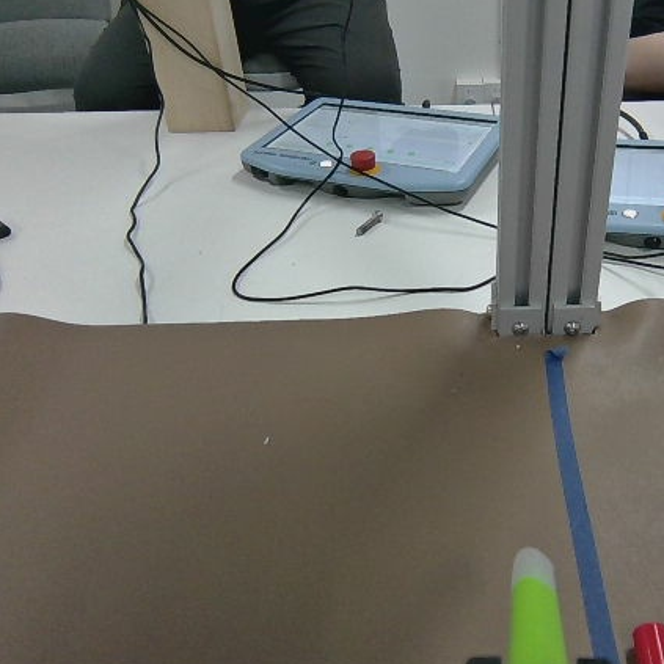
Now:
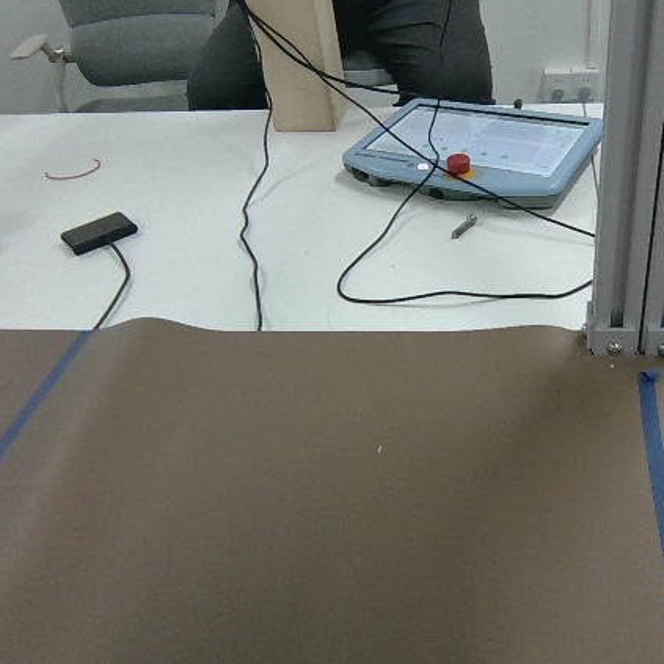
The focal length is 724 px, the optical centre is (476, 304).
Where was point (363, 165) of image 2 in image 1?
[262, 163]
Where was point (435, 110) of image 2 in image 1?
[339, 109]
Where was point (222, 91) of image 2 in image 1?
[110, 92]
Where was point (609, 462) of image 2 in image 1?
[515, 441]
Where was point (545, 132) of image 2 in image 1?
[453, 130]
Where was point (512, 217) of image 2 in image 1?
[420, 213]
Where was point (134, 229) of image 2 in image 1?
[6, 232]
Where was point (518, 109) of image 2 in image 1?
[425, 108]
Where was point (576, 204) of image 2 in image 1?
[486, 200]
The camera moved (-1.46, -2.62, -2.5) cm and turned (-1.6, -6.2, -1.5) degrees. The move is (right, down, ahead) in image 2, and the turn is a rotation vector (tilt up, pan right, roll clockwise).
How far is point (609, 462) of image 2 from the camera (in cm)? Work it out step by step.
In image 1: (515, 441)
Lens distortion: small
Corrected for the turn = (515, 441) rotated by (1.6, 6.2, 1.5) degrees = (591, 424)
Parallax in y = 424 − 462 = -38 px
Pixels from centre = 424 − 304 = 120 px
Depth = (focal length × move down − pixels from centre × move ahead) / parallax = (724 × (-2.62) − 120 × (-2.5)) / (-38) = (-1896.88 − (-300)) / (-38) = -1596.88 / (-38) = 42.0 cm
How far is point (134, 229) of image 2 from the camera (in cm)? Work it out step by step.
In image 1: (6, 232)
Lens distortion: small
Corrected for the turn = (6, 232) rotated by (1.6, 6.2, 1.5) degrees = (111, 206)
Parallax in x = 111 − 134 = -23 px
Pixels from centre = 111 − 476 = -365 px
Depth = (focal length × move right − pixels from centre × move ahead) / parallax = (724 × (-1.46) − (-365) × (-2.5)) / (-23) = (-1057.04 − 912.5) / (-23) = -1969.54 / (-23) = 85.6 cm
